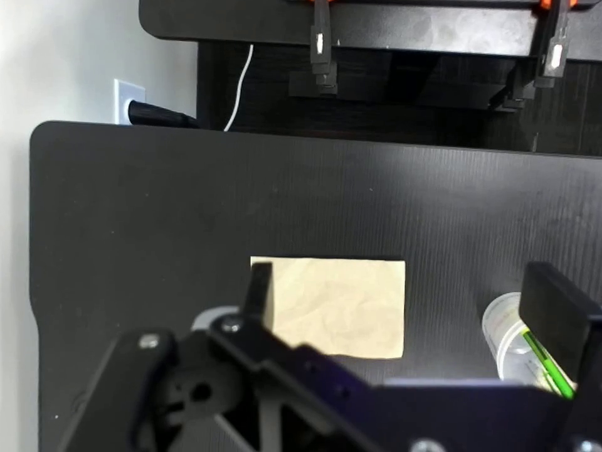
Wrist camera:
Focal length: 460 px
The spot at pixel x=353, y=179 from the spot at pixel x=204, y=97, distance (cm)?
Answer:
Close to 92.2 centimeters.
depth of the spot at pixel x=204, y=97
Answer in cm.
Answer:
Roughly 127.8 centimeters from the viewpoint.
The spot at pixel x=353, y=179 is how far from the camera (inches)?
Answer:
Estimated at 18.5 inches.
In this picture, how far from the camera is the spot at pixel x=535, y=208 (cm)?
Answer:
It's roughly 45.1 centimeters from the lens.
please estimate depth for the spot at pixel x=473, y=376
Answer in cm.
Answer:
Roughly 48.4 centimeters.
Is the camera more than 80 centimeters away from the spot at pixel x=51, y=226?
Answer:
Nope
